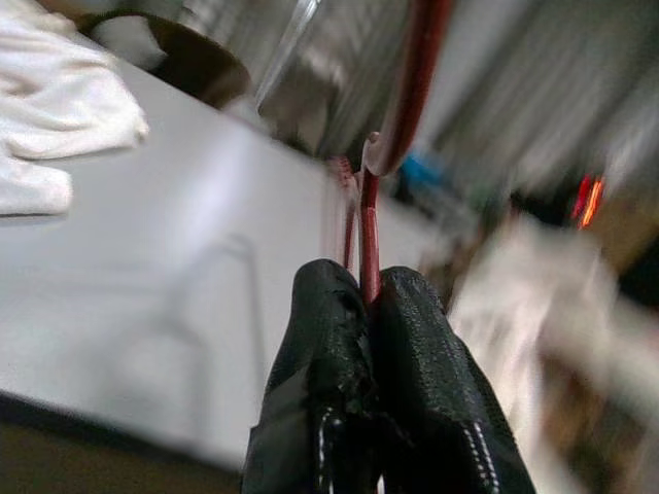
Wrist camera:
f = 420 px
Please tell me whether the point at (472, 396) or the point at (131, 166) is farther from the camera.
Answer:
Between the point at (472, 396) and the point at (131, 166), the one lying at greater depth is the point at (131, 166).
Where along the depth axis is the point at (218, 295), counting from the camera?
Answer:
The camera is separated from the point at (218, 295) by 30.1 cm.
What's the distance to the point at (4, 71) from the camera position?
Answer:
In camera coordinates, the point at (4, 71) has a depth of 29.2 cm.
What's the camera's distance to the point at (318, 332)?
Answer:
The camera sees the point at (318, 332) at a depth of 6.4 cm.
Find the depth of the point at (103, 132).
Answer:
Measured from the camera, the point at (103, 132) is 34.9 cm away.
From the camera, how far is the point at (187, 341)?
Answer:
From the lens, the point at (187, 341) is about 24.3 cm away.
